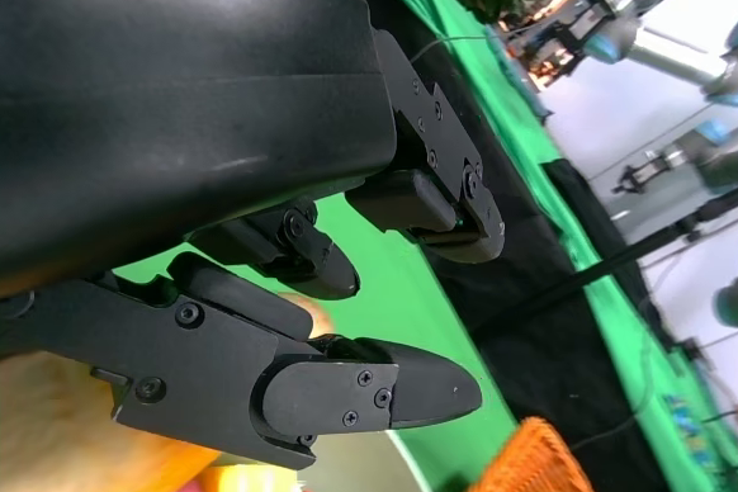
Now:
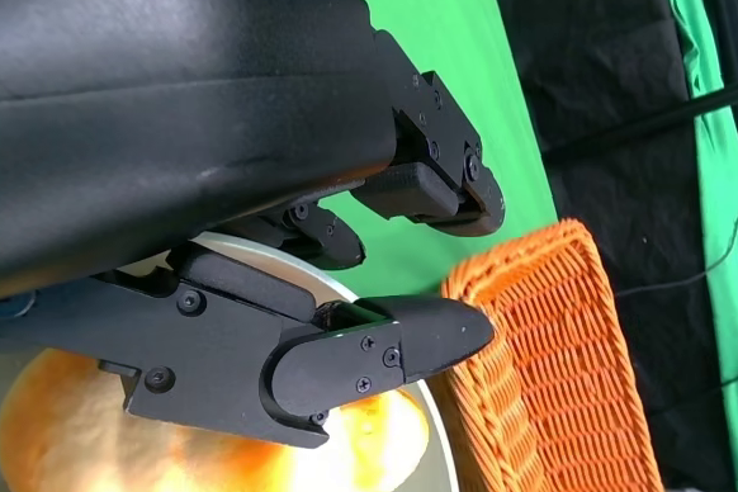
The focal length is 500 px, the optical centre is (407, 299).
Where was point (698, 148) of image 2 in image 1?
[593, 310]
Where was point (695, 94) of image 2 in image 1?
[578, 268]
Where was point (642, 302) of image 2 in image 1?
[589, 453]
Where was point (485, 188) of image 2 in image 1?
moved
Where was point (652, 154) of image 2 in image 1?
[558, 320]
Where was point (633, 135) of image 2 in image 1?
[538, 307]
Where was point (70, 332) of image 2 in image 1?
on the gripper
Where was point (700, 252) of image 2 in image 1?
[623, 397]
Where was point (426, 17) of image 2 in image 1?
[357, 258]
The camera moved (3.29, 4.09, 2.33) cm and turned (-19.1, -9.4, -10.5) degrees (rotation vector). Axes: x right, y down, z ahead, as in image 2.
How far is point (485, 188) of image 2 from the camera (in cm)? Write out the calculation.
Same point in image 1: it moved, so can't triangulate
Depth: about 15.2 cm
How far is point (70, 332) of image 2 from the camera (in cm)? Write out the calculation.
Same point in image 1: it moves with the camera, so can't triangulate
Depth: about 7.9 cm
